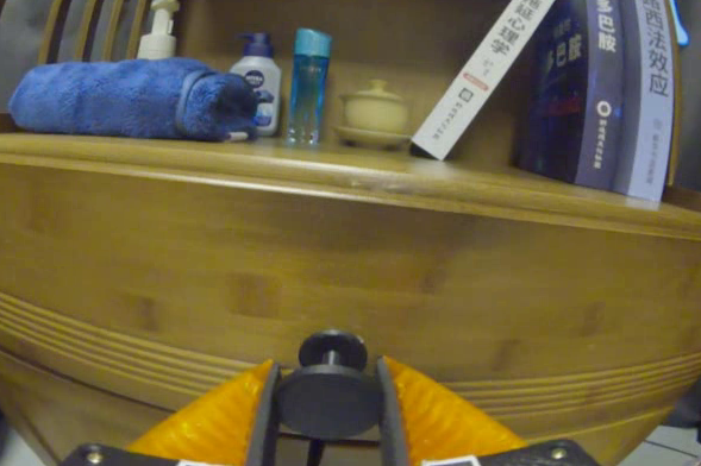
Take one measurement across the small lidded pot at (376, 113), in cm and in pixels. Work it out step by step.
Actual span ≈ 6.9 cm
Opposite edges: (342, 111), (409, 117)
Apparent span = √((409 − 342)² + (117 − 111)²) = 67 px
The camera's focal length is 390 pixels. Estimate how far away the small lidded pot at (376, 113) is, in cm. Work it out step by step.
Distance from the camera = focal length × actual span / apparent span = 390 × 6.9 / 67 = 40.2 cm
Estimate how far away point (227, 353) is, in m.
0.149
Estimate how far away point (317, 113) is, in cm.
42.5
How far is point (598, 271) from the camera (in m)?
0.140
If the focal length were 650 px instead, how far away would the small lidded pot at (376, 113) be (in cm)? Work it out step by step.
Distance from the camera = focal length × actual span / apparent span = 650 × 6.9 / 67 = 66.9 cm
